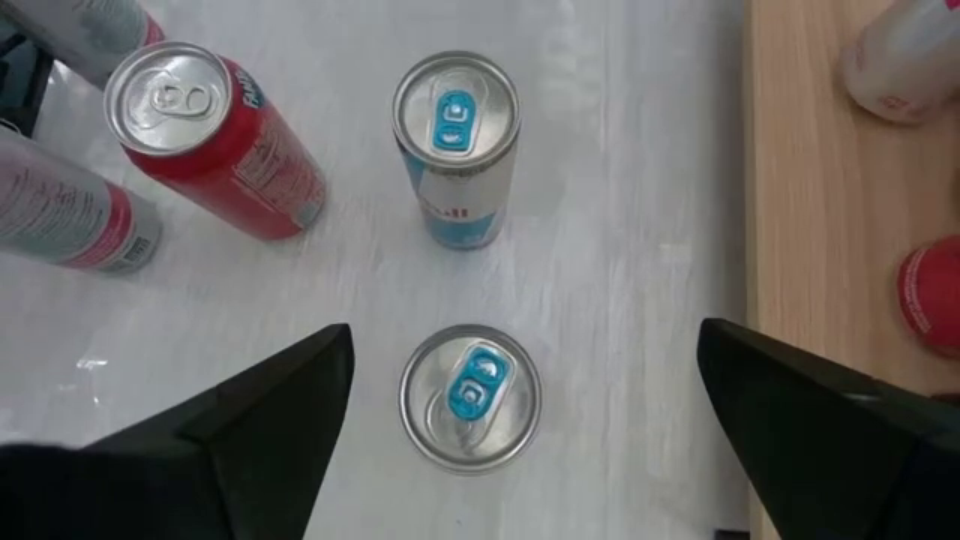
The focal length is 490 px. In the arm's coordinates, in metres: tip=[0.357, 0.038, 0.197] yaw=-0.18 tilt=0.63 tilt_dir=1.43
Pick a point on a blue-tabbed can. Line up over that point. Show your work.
Blue-tabbed can: at (468, 393)
Where the gripper would land: (515, 374)
Gap right in the image: about -0.016 m
Gap up in the image: about -0.007 m
Image right, in the arm's axes = (cos(yaw), sin(yaw)) = (cos(-0.18), sin(-0.18)) = (0.984, -0.179)
Image up, in the arm's axes = (-sin(yaw), cos(yaw)) = (0.179, 0.984)
Move = gap right * image right + gap up * image up = -0.016 * (0.984, -0.179) + (-0.007) * (0.179, 0.984) = (-0.017, -0.004) m
Target = tip + move = (0.357, 0.038) + (-0.017, -0.004) = (0.340, 0.034) m
Length of the move = sqrt((-0.017)^2 + (-0.004)^2) = 0.017 m
Already lined up (within 0.02 m)? 0.017 < 0.02, so yes
